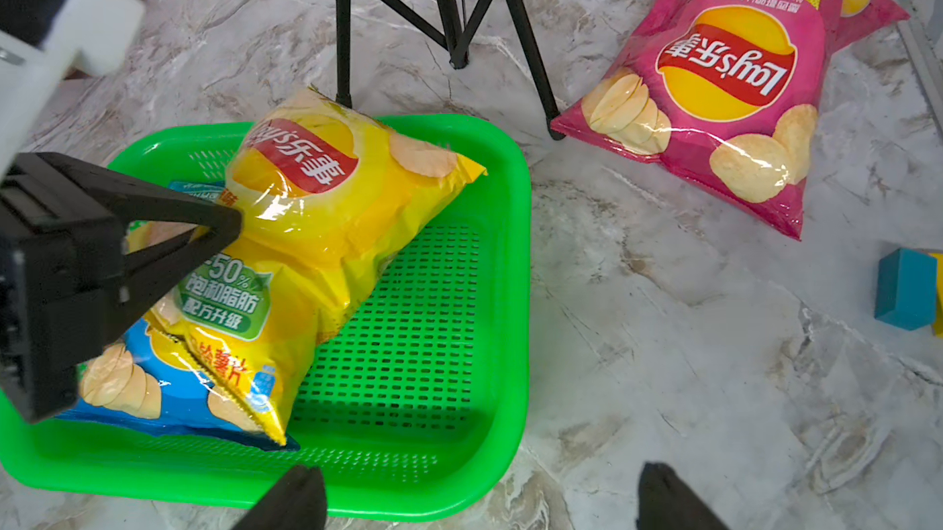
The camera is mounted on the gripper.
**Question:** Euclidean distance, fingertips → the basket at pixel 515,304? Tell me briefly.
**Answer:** Around 7.9 inches, I'd say.

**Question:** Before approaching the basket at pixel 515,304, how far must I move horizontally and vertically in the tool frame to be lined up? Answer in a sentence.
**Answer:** It's 0.8 inches to the right and 3.3 inches down in the gripper's frame.

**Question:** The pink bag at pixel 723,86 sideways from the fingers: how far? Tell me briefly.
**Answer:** Best guess: 7.5 inches to the right.

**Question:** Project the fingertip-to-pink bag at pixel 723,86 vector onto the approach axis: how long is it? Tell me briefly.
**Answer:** 12.1 inches more.

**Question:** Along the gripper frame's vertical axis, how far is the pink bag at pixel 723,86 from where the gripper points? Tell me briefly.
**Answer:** A correction of 0.9 inches up.

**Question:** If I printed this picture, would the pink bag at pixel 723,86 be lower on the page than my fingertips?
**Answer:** No.

